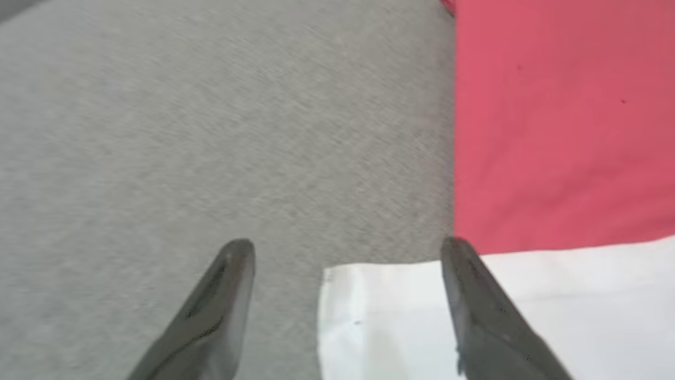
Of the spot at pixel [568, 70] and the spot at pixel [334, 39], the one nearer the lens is the spot at pixel [568, 70].
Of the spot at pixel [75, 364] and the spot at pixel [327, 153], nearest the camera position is the spot at pixel [75, 364].
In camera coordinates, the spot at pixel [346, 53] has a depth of 9 in.
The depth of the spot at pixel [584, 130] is 7 in.
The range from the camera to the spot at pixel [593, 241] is 6 in.
